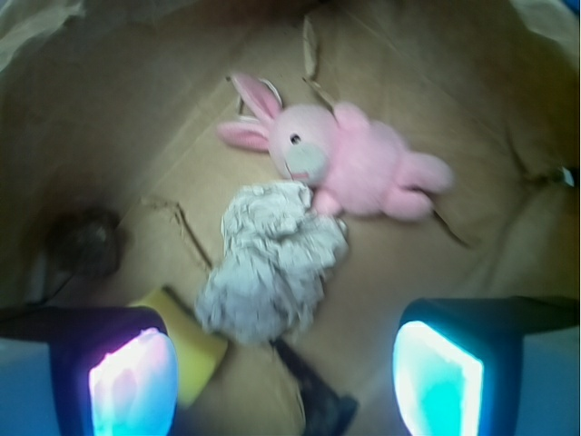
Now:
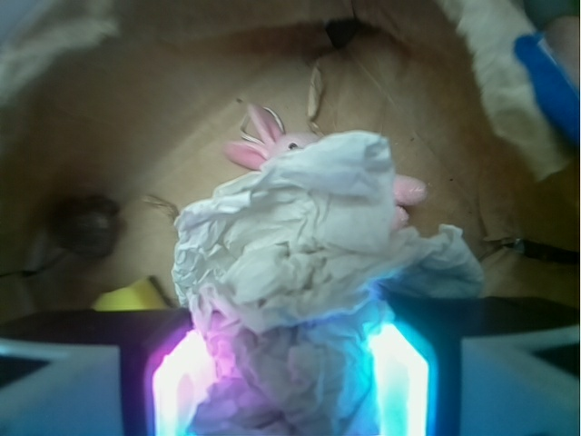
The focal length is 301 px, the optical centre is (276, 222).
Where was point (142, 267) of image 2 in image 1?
[154, 277]
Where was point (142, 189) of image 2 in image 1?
[140, 193]
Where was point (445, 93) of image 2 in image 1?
[450, 26]
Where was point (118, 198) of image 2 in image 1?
[117, 207]
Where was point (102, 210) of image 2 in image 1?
[99, 221]
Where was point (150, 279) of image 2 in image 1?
[164, 288]
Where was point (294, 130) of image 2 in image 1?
[294, 100]
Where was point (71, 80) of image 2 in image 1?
[40, 76]
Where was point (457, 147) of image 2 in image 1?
[475, 84]
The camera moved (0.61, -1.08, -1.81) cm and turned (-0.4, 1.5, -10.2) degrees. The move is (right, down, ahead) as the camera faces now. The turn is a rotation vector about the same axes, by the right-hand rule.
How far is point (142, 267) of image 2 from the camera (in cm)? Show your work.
In image 1: (154, 277)
Lens distortion: small
With the camera's turn undone = (154, 277) rotated by (0.4, -1.5, 10.2) degrees = (137, 252)
Shift in y = 252 − 267 = -15 px
Pixels from centre = 252 − 222 = 30 px
Depth = (focal length × move down − pixels from centre × move ahead) / shift = (301 × (-1.08) − 30 × (-1.81)) / (-15) = (-325.08 − (-54.3)) / (-15) = -270.78 / (-15) = 18.1 cm
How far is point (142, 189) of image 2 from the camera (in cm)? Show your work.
In image 1: (140, 193)
Lens distortion: small
With the camera's turn undone = (140, 193) rotated by (0.4, -1.5, 10.2) degrees = (138, 166)
Shift in y = 166 − 189 = -23 px
Pixels from centre = 166 − 222 = -56 px
Depth = (focal length × move down − pixels from centre × move ahead) / shift = (301 × (-1.08) − (-56) × (-1.81)) / (-23) = (-325.08 − 101.36) / (-23) = -426.44 / (-23) = 18.5 cm
